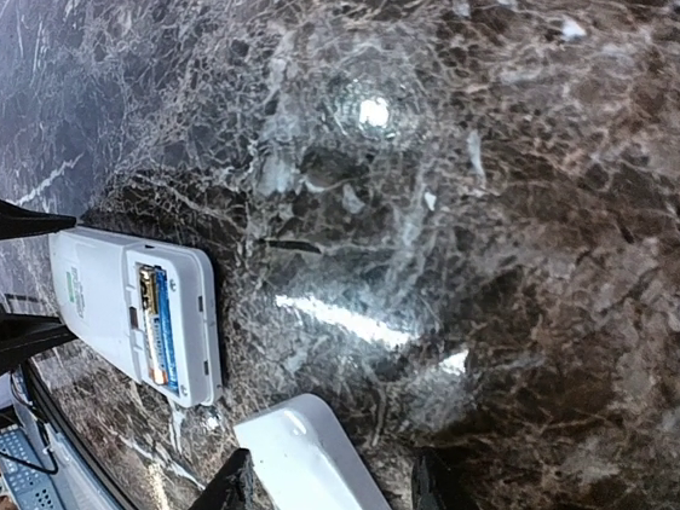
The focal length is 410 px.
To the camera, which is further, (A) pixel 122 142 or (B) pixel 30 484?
(B) pixel 30 484

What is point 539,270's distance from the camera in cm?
7.3

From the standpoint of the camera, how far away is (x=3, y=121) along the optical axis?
0.997ft

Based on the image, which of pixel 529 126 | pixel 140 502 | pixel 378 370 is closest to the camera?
pixel 529 126

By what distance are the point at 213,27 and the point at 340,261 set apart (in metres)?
0.082

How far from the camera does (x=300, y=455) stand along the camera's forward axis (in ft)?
0.347

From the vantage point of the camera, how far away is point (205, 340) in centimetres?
12.7

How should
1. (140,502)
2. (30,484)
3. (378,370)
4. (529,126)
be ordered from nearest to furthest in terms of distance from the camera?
(529,126)
(378,370)
(140,502)
(30,484)

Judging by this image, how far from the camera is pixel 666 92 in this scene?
0.053 m

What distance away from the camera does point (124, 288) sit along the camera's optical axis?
135mm

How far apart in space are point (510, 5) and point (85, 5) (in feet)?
0.694

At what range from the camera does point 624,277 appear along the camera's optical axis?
0.209 ft

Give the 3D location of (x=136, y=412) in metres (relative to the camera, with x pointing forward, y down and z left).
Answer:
(0.194, 0.085, 0.110)

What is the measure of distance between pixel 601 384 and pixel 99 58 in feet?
0.724

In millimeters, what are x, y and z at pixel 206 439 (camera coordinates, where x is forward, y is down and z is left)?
(155, 77, 55)

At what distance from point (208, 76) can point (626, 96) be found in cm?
11.1

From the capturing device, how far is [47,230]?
174 millimetres

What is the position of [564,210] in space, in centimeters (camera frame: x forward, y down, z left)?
(6.9, -0.8, -4.1)

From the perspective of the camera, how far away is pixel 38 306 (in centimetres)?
29.0

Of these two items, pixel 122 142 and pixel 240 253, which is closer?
pixel 240 253

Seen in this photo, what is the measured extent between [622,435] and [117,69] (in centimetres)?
20.9

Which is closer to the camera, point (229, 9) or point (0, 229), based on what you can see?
point (229, 9)

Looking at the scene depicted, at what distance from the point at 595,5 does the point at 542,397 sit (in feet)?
0.255
